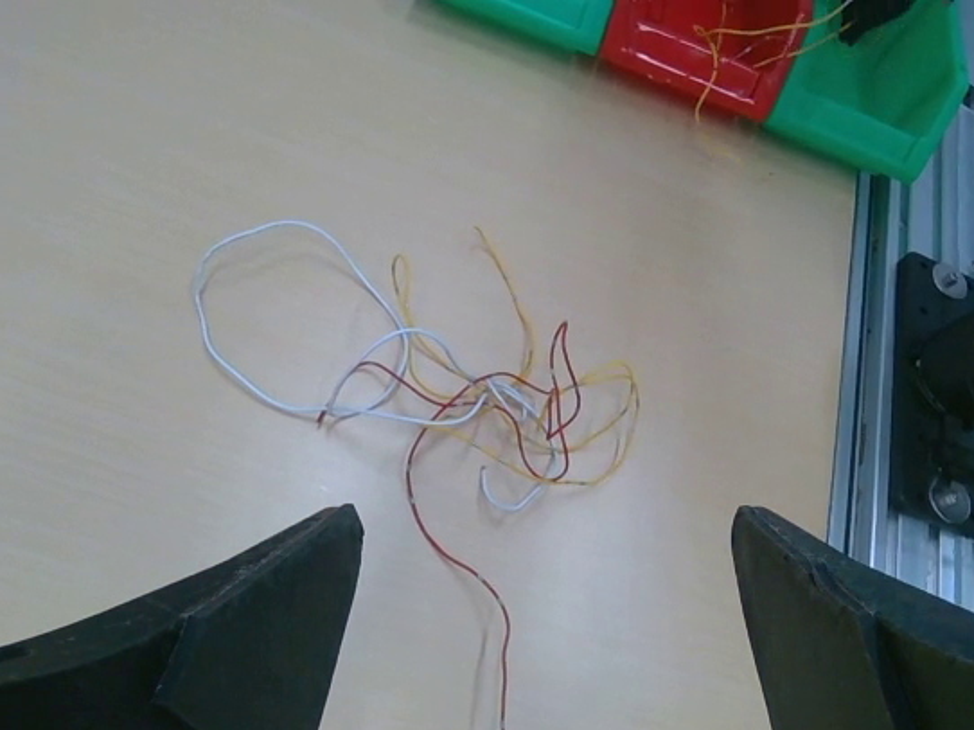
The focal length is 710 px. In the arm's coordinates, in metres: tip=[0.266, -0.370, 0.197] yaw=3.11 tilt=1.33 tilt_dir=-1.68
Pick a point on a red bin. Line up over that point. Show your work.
Red bin: pixel (653, 40)
Going straight down, the gripper lands at: (443, 646)
Error right in the picture ≈ 0.096 m
Error up in the picture ≈ 0.357 m
Picture right, in the arm's axes = (cos(yaw), sin(yaw)) = (cos(3.11), sin(3.11)) = (-1.000, 0.032)
Picture up, in the arm's axes = (-sin(yaw), cos(yaw)) = (-0.032, -1.000)
Move = error right * picture right + error up * picture up = 0.096 * (-1.000, 0.032) + 0.357 * (-0.032, -1.000) = (-0.107, -0.354) m
New position = tip + move = (0.266, -0.370) + (-0.107, -0.354) = (0.159, -0.724) m
Length of the move = sqrt((-0.107)^2 + (-0.354)^2) = 0.370 m
Already lined up (within 0.02 m)? 0.370 >= 0.02, so no
